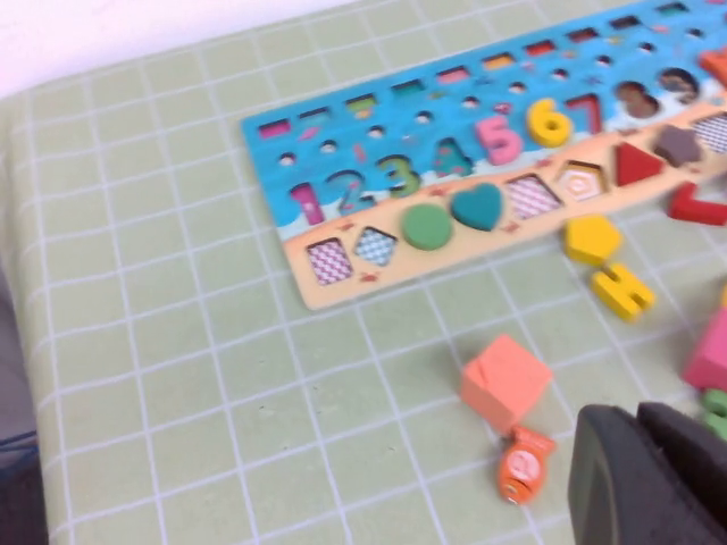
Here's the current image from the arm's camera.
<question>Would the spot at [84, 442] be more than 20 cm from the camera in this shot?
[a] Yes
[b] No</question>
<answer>[a] Yes</answer>
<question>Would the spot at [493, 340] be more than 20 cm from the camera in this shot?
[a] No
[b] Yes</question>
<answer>[b] Yes</answer>
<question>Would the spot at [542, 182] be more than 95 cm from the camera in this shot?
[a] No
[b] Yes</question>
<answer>[a] No</answer>
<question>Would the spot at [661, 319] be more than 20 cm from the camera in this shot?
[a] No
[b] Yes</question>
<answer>[b] Yes</answer>
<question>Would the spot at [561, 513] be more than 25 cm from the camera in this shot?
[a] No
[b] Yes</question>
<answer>[b] Yes</answer>
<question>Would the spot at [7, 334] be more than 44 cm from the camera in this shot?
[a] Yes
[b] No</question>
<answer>[a] Yes</answer>
